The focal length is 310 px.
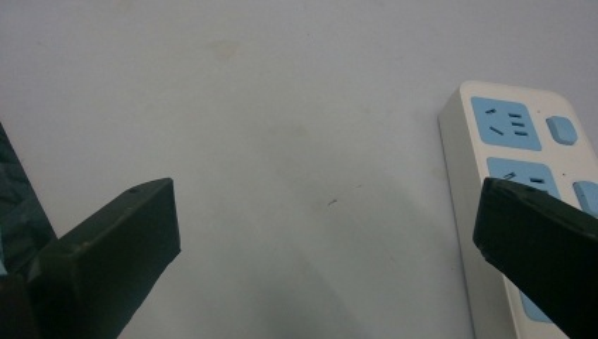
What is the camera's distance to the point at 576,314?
0.07 meters

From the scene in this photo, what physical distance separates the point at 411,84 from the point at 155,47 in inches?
7.28

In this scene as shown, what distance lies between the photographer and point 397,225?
0.17 meters

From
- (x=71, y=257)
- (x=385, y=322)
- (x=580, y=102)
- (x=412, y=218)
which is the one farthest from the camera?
(x=580, y=102)

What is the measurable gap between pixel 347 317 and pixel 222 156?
108 millimetres

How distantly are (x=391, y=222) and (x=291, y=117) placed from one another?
3.47 inches

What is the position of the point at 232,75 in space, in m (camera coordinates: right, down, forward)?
(-0.046, -0.064, 0.210)

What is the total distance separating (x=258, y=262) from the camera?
15.1cm

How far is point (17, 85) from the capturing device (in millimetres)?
188

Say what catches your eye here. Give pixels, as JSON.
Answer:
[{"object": "power strip", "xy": [515, 175]}]

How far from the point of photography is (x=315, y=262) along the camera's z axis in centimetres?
15.4

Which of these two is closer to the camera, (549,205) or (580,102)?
(549,205)

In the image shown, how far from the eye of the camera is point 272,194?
0.557 feet

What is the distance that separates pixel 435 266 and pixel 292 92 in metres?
0.14

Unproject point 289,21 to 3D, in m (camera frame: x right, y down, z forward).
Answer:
(-0.007, -0.117, 0.244)

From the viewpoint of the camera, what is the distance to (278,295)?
145mm

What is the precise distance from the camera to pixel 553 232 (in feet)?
0.23

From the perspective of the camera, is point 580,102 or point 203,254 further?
point 580,102
